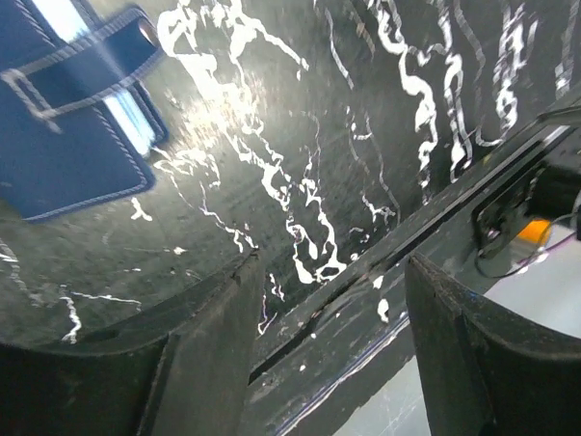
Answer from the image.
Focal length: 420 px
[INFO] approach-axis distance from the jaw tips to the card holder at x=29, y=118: 5.6 centimetres
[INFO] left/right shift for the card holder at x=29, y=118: Left by 12.6 centimetres
